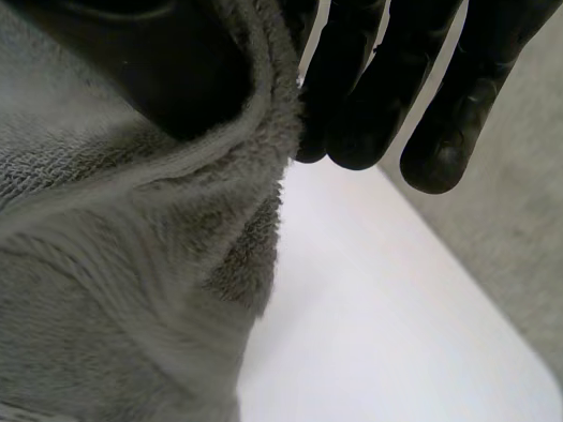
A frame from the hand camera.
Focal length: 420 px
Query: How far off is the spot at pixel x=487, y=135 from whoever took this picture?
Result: 62.8 centimeters
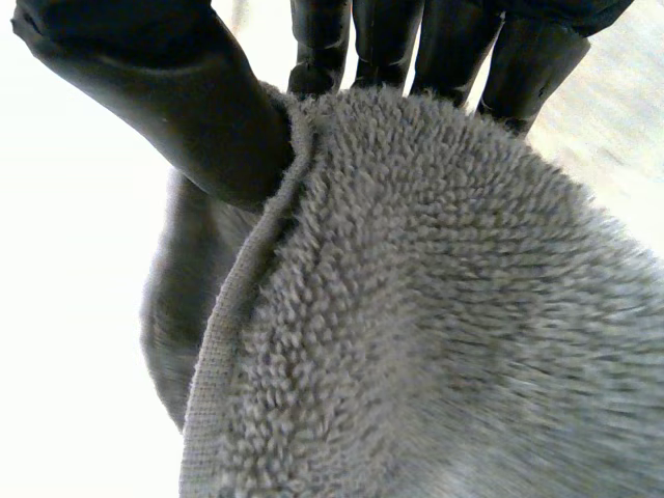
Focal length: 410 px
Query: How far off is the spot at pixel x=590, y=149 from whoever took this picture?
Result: 49.9 centimeters
